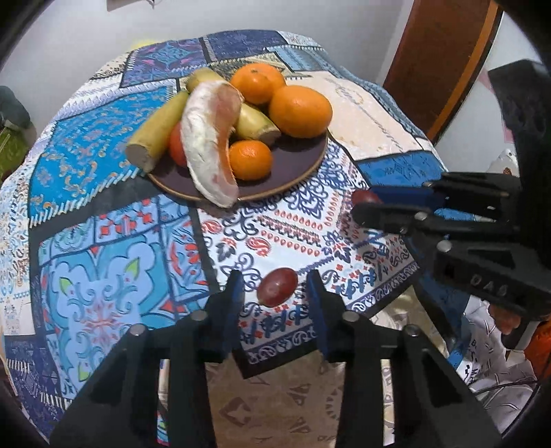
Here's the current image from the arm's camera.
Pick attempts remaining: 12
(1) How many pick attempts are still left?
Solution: There are 12 pick attempts left.
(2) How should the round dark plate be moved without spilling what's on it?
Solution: Keep it level and move it slowly so the round pieces don't roll off.
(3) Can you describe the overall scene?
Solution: A table covered with a blue and white patterned cloth holds a round dark plate piled with fruit-like items in orange, yellow-brown and pinkish white. Black gripper fingers reach in from the bottom and the right, and a small reddish item sits between the fingers at the bottom.
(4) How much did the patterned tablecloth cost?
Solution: Can't tell from the photo.
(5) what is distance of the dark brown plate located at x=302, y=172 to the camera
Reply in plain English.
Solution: The camera depth at the dark brown plate located at x=302, y=172 is 175 mm.
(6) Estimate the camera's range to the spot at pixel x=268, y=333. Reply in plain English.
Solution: The spot at pixel x=268, y=333 sits 117 mm from the camera.
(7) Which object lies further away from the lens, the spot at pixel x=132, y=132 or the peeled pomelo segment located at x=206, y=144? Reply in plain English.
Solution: Of the two, the spot at pixel x=132, y=132 and the peeled pomelo segment located at x=206, y=144, the farther is the spot at pixel x=132, y=132.
